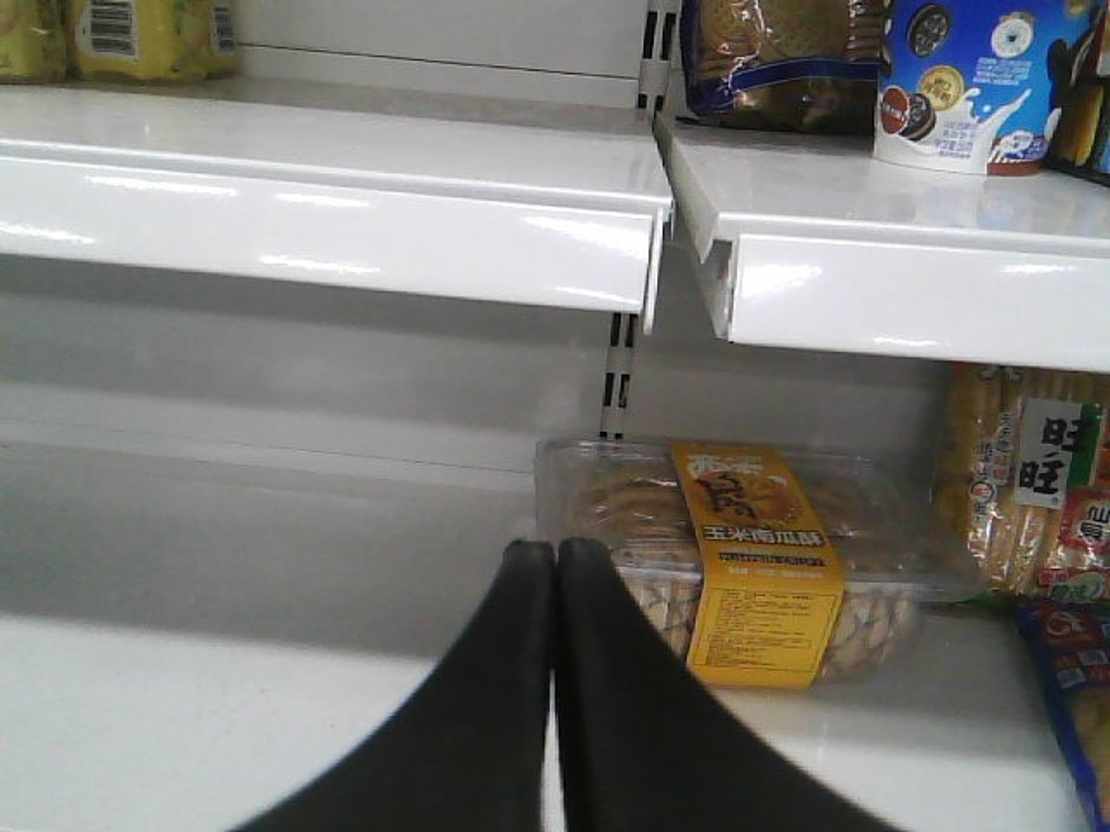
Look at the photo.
the yellow label at column 772, row 590 physical width (mm): 73
lens-to-yellow label at column 772, row 590 distance (mm): 442
max dimension of the yellow label at column 772, row 590 (mm): 154
